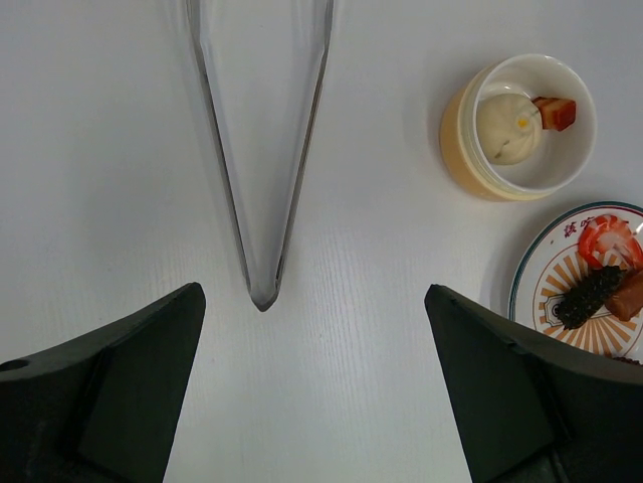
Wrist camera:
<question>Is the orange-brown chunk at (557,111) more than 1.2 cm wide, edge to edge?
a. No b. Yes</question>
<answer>b</answer>
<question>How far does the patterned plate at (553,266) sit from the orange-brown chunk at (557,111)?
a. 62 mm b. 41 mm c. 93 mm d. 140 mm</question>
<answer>d</answer>
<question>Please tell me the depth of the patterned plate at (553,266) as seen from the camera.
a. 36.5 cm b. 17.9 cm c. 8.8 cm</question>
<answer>a</answer>
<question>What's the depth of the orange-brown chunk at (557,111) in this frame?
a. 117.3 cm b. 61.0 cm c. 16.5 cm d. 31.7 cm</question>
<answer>d</answer>
